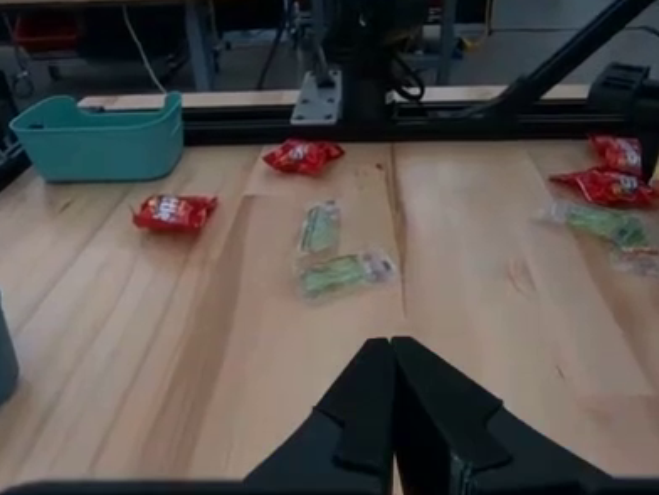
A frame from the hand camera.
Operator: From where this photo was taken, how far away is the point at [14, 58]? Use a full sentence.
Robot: The depth of the point at [14, 58] is 3238 mm.
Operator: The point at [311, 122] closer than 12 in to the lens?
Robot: no
